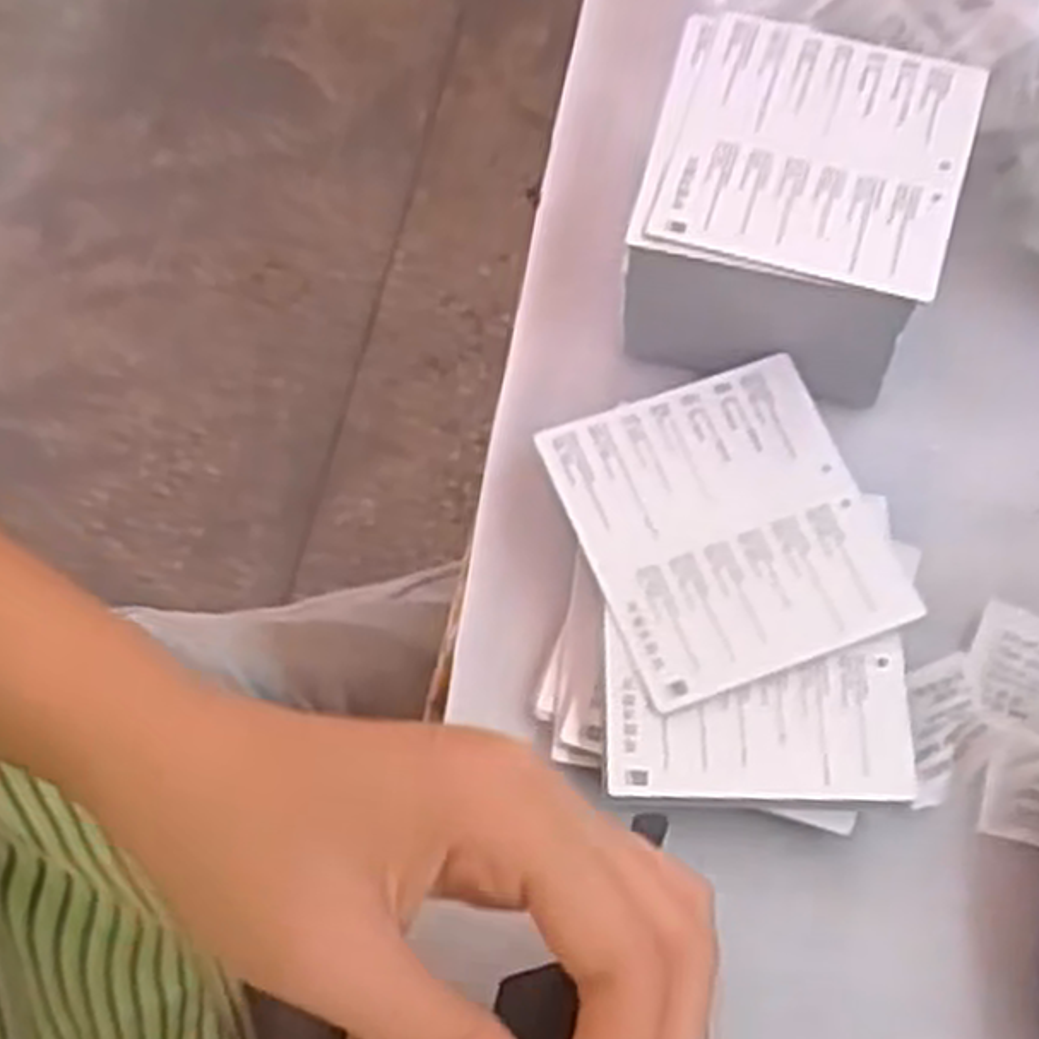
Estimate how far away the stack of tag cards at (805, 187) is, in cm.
46.7
